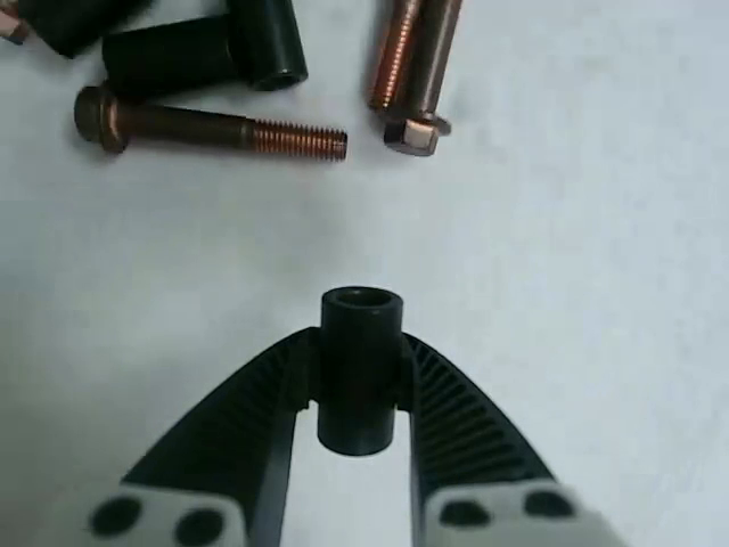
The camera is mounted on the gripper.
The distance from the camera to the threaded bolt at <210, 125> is 0.145 metres.
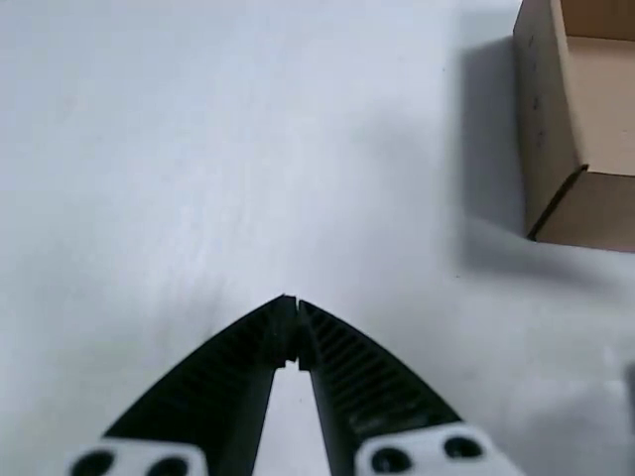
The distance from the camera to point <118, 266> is 0.205 metres.
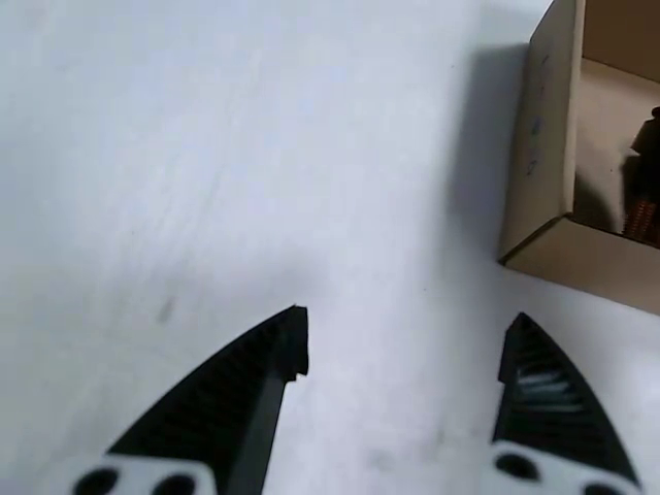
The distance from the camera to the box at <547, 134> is 0.206 metres.
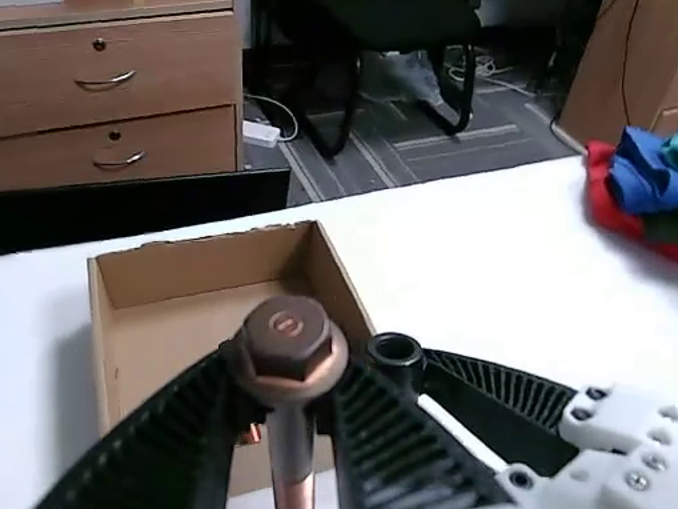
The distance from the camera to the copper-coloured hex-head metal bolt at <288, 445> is 0.124 metres.
